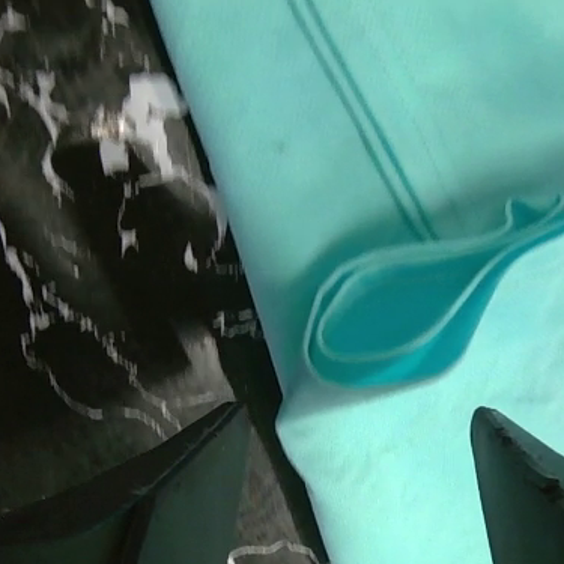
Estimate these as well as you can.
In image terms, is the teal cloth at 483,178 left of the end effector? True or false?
False
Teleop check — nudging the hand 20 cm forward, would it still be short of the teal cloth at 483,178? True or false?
False
